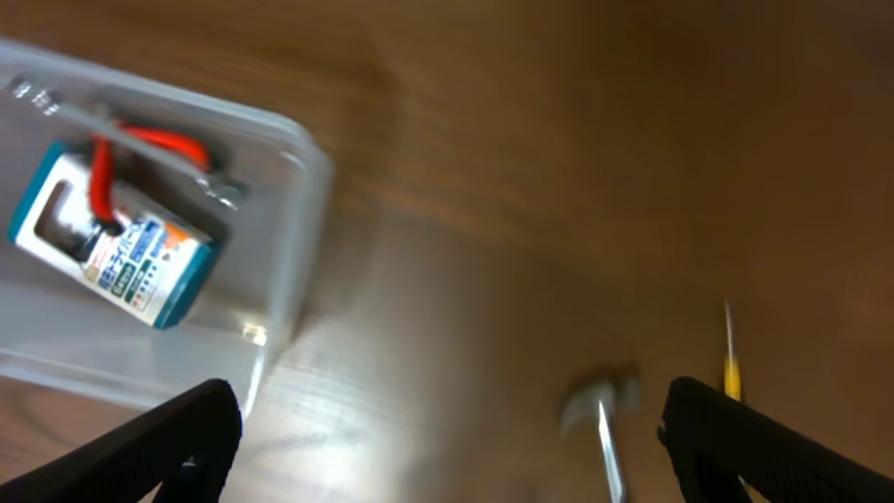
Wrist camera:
Along the approach direction, how far is the screwdriver seen at [731, 362] past the fingertips? I need it in millimeters. Digits only. -> 222
What's the lateral misalignment of the screwdriver seen at [731, 362] relative to the jaws? I need it in millimeters. Digits only. Count right as positive. -> 231
